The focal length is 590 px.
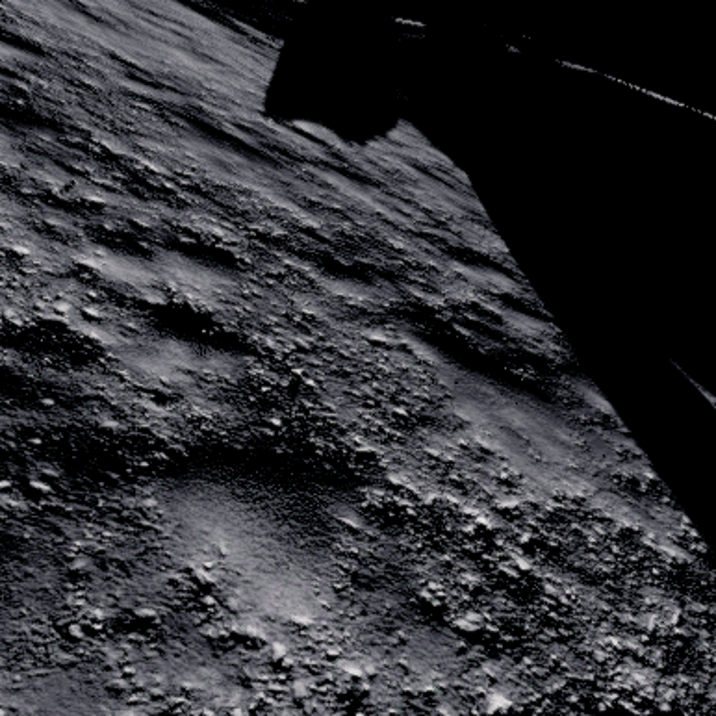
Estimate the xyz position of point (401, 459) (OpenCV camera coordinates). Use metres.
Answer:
(0.26, 0.60, 3.47)

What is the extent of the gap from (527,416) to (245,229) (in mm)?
2821

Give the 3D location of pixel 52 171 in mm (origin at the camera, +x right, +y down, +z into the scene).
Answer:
(-2300, -1399, 4497)

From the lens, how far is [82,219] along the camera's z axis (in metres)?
4.11

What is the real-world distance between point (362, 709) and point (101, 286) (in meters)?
2.73

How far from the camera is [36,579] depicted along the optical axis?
2.02 m

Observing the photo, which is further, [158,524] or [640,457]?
[640,457]

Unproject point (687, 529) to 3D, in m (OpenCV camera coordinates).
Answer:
(2.36, 1.24, 4.25)

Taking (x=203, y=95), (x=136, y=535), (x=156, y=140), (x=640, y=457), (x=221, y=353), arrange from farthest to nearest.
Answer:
(x=203, y=95), (x=156, y=140), (x=640, y=457), (x=221, y=353), (x=136, y=535)

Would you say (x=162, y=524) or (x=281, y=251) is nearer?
(x=162, y=524)

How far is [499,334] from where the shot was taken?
570 cm

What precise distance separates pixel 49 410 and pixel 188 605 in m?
1.12

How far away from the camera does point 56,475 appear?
238 cm

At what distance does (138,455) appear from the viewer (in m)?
2.65

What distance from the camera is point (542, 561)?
3.26 meters

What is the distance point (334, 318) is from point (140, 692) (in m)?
3.05

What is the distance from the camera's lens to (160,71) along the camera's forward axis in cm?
813

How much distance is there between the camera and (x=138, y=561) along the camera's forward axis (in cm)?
223

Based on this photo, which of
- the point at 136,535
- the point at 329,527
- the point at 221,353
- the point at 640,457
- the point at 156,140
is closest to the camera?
the point at 136,535

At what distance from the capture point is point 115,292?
3591 mm

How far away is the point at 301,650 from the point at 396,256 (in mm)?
4566

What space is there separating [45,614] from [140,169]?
4198 mm

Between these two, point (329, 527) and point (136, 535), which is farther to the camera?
point (329, 527)
